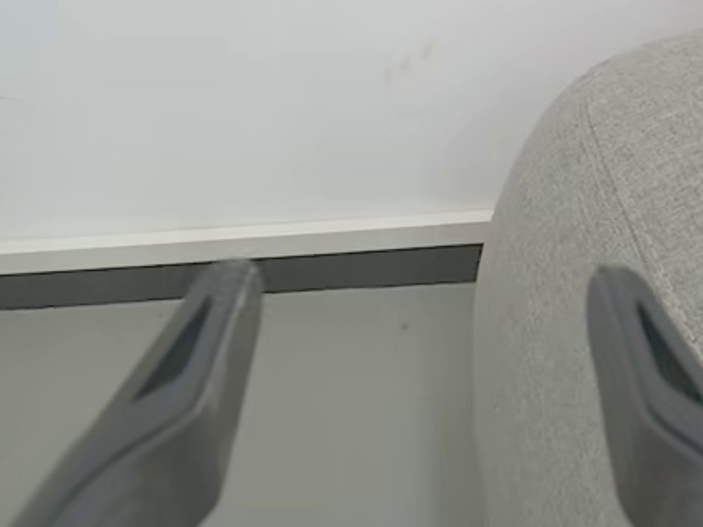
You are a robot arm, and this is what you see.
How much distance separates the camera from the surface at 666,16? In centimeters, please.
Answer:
Relative to the camera, the surface at 666,16 sits at a depth of 56.4 cm.
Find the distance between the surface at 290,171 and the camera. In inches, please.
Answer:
The estimated depth of the surface at 290,171 from the camera is 26.0 in.
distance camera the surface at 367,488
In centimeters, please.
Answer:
Measured from the camera, the surface at 367,488 is 58.4 cm away.
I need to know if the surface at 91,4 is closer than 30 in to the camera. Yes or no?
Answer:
Yes
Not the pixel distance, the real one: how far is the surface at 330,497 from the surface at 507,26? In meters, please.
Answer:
The real-world distance between the surface at 330,497 and the surface at 507,26 is approximately 0.348 m.
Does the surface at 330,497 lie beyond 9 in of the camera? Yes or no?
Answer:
Yes
